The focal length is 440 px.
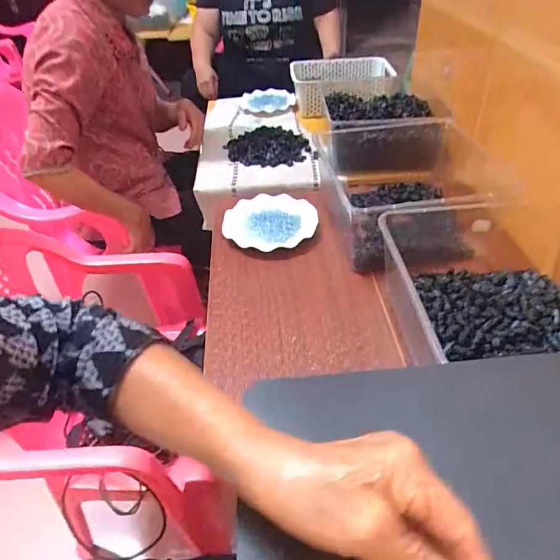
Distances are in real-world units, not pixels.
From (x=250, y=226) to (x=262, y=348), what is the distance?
1.000 ft

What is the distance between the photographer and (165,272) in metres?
0.920

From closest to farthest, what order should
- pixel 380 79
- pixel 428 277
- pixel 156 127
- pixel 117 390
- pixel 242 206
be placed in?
1. pixel 117 390
2. pixel 428 277
3. pixel 242 206
4. pixel 156 127
5. pixel 380 79

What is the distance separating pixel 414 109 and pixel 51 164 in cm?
87.6

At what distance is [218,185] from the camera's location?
1.122m

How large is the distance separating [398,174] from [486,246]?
1.285 ft

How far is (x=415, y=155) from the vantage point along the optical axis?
1.053 meters

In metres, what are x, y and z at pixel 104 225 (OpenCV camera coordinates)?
(-0.424, -0.132, 1.058)

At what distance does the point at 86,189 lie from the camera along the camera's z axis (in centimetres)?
95.2

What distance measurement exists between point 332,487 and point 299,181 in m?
0.992

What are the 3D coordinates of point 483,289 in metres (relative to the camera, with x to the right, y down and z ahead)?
(0.310, 0.015, 0.666)

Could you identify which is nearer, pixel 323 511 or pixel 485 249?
pixel 323 511

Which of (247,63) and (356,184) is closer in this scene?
(356,184)

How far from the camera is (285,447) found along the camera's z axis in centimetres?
23.7

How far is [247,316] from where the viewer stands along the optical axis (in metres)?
0.707

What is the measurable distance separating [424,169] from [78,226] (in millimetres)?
894

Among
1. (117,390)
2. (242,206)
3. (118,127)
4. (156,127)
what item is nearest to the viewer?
(117,390)

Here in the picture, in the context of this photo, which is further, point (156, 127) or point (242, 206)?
point (156, 127)

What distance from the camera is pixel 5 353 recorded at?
264 mm

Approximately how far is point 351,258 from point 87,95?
2.388 ft

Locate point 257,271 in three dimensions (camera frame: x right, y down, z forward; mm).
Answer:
(-41, -16, 796)

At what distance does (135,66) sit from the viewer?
3.603 ft

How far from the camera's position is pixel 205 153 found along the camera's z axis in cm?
127.6
